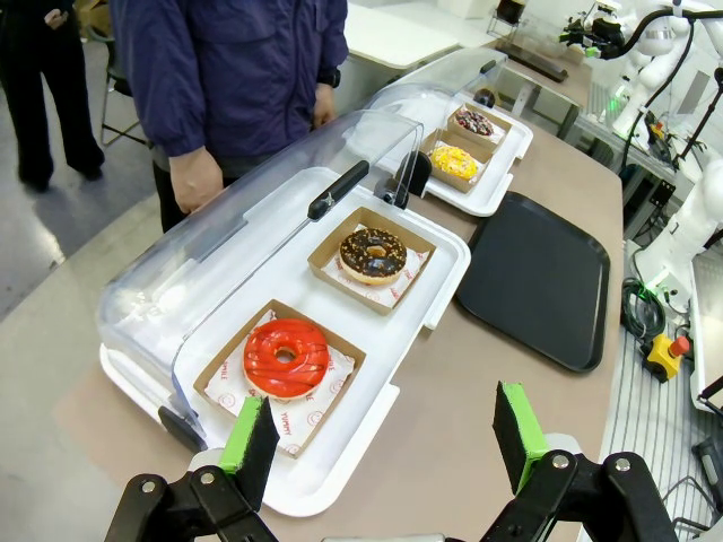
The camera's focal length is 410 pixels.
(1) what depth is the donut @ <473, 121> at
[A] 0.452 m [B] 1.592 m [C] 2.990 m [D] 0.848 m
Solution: [D] 0.848 m
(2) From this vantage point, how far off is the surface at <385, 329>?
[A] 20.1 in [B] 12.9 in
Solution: [A] 20.1 in
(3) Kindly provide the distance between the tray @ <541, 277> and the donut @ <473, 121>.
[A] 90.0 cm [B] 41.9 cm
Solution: [B] 41.9 cm
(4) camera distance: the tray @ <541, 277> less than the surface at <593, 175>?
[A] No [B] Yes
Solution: [B] Yes
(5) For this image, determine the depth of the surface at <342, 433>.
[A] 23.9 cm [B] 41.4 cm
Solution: [B] 41.4 cm
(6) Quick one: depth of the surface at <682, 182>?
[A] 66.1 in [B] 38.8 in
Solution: [A] 66.1 in
